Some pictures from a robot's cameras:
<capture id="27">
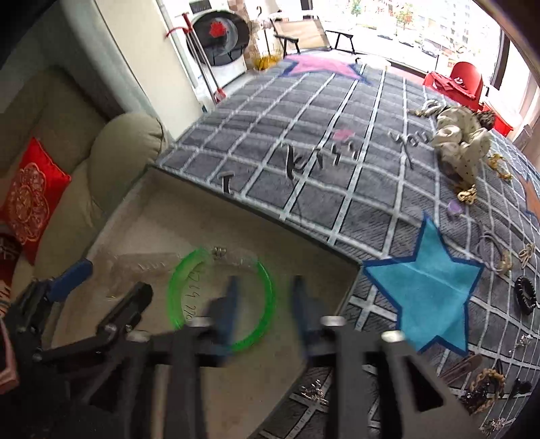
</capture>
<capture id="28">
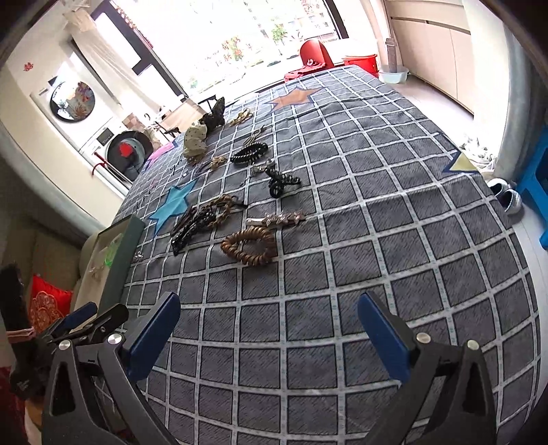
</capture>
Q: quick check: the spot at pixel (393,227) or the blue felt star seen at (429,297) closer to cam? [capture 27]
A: the blue felt star seen at (429,297)
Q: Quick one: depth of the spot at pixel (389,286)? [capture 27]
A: about 0.123 m
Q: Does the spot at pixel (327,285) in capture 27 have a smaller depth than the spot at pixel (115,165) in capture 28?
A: yes
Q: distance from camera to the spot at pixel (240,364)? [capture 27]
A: about 0.117 m
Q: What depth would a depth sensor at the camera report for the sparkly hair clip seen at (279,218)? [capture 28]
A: about 0.208 m
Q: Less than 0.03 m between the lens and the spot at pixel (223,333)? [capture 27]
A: no
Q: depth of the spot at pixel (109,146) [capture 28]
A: about 1.307 m
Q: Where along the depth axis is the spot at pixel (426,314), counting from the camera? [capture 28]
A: about 0.110 m
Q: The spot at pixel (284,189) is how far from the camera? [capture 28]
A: about 0.239 m
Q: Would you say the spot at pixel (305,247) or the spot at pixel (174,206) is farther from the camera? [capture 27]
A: the spot at pixel (174,206)
